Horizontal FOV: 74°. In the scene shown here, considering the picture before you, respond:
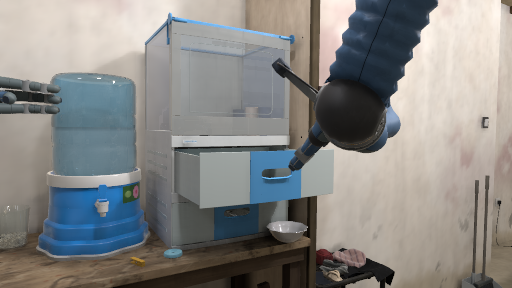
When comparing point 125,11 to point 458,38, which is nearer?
point 125,11

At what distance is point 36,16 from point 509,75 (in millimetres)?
4116

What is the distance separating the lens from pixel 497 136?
11.255ft

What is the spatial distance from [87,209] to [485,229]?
2.60 metres

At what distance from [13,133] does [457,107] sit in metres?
2.60

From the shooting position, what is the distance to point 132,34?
4.671 feet

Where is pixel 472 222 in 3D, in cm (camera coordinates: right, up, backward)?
(163.8, -59.4, -255.6)

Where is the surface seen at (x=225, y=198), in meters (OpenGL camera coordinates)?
(-0.081, -0.145, -0.896)

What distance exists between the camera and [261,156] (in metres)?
0.94

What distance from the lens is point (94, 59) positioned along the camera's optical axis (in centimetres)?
135.6

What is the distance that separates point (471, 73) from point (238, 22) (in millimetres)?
1840

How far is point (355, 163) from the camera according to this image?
1913 mm

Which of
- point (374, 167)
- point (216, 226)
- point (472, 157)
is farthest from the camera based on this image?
point (472, 157)

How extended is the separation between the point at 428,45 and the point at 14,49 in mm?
2244

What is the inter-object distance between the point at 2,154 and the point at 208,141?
76.4cm

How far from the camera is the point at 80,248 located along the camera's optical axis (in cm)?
102.1

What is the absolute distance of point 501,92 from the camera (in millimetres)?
3433

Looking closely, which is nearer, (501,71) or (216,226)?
(216,226)

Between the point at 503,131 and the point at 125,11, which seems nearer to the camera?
the point at 125,11

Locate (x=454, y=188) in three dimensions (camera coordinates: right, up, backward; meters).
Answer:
(1.421, -0.319, -2.418)

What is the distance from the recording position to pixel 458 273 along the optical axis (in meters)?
2.49

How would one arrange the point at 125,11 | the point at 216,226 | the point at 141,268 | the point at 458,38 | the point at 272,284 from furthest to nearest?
1. the point at 458,38
2. the point at 272,284
3. the point at 125,11
4. the point at 216,226
5. the point at 141,268

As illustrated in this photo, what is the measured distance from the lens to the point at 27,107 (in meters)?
0.92
